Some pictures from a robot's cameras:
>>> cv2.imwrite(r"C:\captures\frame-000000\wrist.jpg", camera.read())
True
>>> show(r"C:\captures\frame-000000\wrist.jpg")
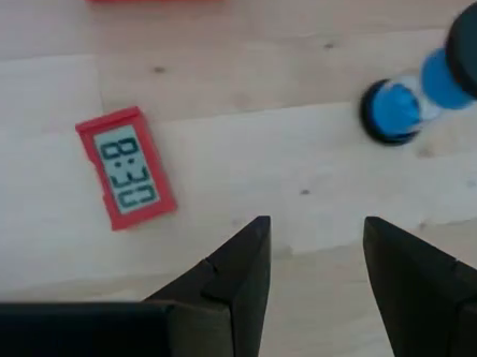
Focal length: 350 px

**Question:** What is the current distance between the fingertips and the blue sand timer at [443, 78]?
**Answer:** About 9.7 cm.

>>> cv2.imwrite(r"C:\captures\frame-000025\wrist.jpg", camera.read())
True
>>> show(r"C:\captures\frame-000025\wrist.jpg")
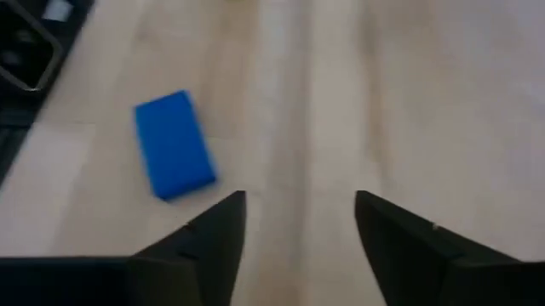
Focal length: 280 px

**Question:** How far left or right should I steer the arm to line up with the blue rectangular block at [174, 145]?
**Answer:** It comes to 6.6 cm to the left.

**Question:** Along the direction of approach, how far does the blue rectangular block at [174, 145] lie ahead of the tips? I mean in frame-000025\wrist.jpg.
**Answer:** 5.0 cm forward.

